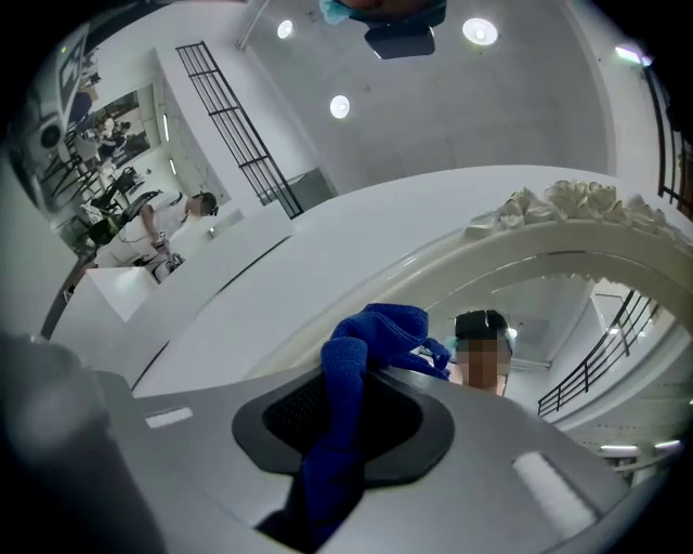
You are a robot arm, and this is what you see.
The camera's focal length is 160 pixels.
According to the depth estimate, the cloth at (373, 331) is 10.1 cm from the camera.
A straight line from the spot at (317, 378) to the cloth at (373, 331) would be 4.4 cm long.
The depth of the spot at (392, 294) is 12.6 cm.
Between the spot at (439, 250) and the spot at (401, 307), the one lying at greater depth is the spot at (439, 250).
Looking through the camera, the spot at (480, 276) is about 12.0 cm away.
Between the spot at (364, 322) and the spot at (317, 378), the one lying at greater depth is the spot at (364, 322).
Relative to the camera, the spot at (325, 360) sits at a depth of 9.2 cm.
